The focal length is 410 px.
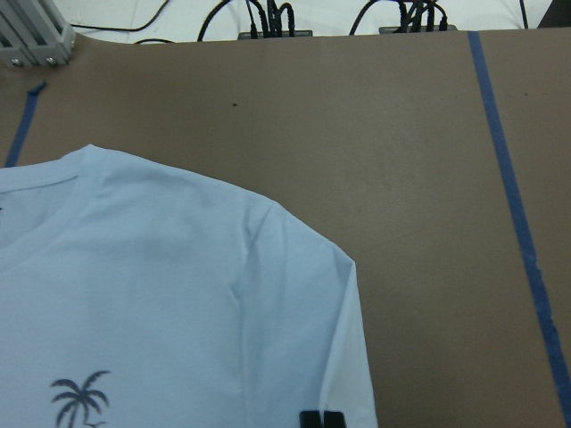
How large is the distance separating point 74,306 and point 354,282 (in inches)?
7.62

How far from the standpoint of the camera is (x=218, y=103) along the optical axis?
0.362 metres

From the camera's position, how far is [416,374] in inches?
10.10

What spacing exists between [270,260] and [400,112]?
0.168 meters

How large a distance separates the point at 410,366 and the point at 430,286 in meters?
0.054

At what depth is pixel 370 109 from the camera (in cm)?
35.0

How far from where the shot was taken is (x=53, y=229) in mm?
314

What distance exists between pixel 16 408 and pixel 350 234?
0.246 m

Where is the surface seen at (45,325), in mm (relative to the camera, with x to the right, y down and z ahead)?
(-165, 78, 282)

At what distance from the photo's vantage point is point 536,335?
26.2cm

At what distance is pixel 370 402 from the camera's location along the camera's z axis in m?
0.209

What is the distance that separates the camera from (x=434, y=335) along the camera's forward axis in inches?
10.47

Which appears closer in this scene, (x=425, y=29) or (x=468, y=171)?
(x=468, y=171)

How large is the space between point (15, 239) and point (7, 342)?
0.256ft

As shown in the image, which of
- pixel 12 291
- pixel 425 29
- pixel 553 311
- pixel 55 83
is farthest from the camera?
pixel 425 29

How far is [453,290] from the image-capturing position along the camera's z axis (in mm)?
278

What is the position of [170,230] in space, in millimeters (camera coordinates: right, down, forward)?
(-87, 13, 309)

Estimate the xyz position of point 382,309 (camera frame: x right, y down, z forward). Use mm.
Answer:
(64, 65, 275)

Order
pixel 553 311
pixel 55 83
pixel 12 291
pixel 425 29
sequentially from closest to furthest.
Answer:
pixel 553 311 < pixel 12 291 < pixel 55 83 < pixel 425 29

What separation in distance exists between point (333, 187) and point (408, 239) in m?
0.068

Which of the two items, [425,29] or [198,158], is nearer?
[198,158]

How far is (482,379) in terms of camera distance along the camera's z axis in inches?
9.96
